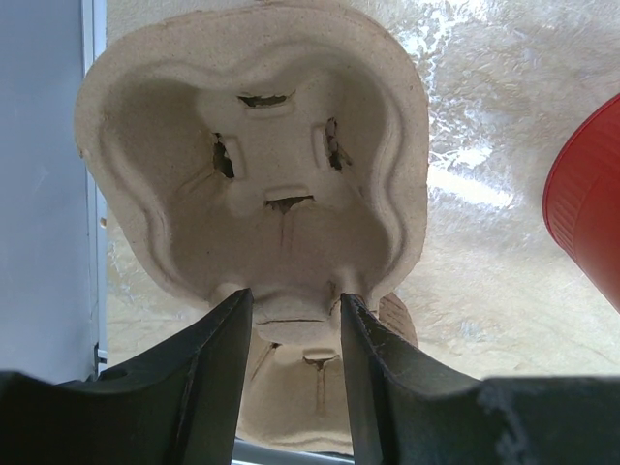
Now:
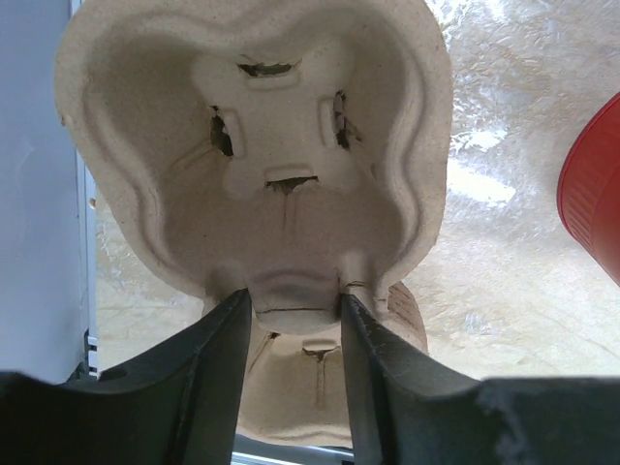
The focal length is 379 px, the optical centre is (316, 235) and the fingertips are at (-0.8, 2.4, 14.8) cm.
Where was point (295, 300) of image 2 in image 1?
[293, 312]
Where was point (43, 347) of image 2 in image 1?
[54, 359]
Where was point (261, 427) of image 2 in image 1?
[263, 433]
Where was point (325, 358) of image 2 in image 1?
[324, 367]
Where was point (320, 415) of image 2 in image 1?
[320, 421]
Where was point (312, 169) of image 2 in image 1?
[308, 188]
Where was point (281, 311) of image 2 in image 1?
[279, 322]
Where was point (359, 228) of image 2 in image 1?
[355, 244]
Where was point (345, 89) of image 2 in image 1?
[336, 116]
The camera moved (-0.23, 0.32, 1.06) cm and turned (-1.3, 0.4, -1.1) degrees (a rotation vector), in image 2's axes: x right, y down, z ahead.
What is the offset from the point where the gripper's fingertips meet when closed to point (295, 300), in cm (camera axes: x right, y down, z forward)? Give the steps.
In image 1: (293, 312)
Lens distortion: small
With the camera's turn undone = (293, 312) rotated by (1.3, -0.4, 1.1) degrees = (289, 303)
Shift in x = 289 - 295 = -6 px, too small to triangulate
Depth by eye ≈ 13.9 cm
Right of the camera = (x - centre x) · depth / focal length = (295 - 316) · 13.9 / 379 = -0.8 cm
Down from the camera = (y - centre y) · depth / focal length = (300 - 235) · 13.9 / 379 = 2.4 cm
Offset = (right, down, depth) - fingertips = (-0.8, 2.4, 13.9) - (-0.8, 2.4, 14.8) = (0.0, 0.0, -0.9) cm
Between the fingers? yes
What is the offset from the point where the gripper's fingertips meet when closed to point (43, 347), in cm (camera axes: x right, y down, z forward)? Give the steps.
In image 1: (54, 359)
Lens distortion: small
With the camera's turn undone = (54, 359) rotated by (1.3, -0.4, 1.1) degrees = (50, 345)
Shift in x = 50 - 43 = 7 px, too small to triangulate
Depth by eye ≈ 25.1 cm
Right of the camera ≈ -18.4 cm
Down from the camera ≈ 7.5 cm
Offset = (right, down, depth) - fingertips = (-18.4, 7.5, 25.1) - (-0.8, 2.4, 14.8) = (-17.6, 5.1, 10.3) cm
Between the fingers? no
